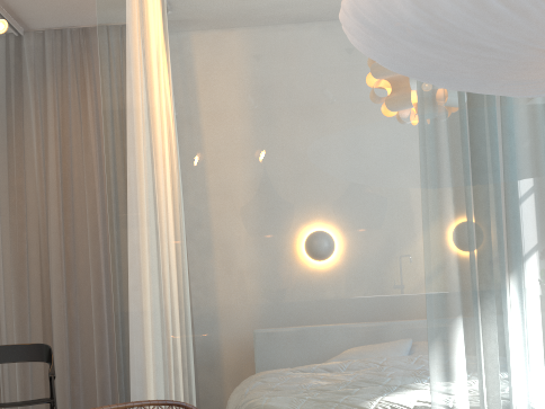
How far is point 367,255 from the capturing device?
134 inches

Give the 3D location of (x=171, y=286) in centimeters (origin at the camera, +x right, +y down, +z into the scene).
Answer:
(-35, 28, 341)

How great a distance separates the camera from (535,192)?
3431 millimetres

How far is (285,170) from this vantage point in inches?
135

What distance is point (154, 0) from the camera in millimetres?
3493

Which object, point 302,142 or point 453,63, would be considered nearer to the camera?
point 453,63

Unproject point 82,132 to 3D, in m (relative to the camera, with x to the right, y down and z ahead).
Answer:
(-1.23, -0.47, 6.43)

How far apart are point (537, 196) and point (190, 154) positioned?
46.8 inches

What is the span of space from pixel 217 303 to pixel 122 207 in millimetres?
469

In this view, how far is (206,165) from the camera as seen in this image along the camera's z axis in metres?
3.44

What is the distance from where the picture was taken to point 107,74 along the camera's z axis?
347 centimetres

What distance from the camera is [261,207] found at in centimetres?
343

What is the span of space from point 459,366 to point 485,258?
377 millimetres

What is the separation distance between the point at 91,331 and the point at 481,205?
3.56m

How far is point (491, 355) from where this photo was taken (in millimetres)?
3385

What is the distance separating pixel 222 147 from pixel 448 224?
0.82 m

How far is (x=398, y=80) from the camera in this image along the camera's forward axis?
11.4ft

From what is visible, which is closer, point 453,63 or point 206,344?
point 453,63

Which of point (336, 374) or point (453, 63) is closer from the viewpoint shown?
point (453, 63)

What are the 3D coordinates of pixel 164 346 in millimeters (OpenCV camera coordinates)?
(-370, 488, 3388)

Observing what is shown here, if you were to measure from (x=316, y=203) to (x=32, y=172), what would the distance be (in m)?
3.46
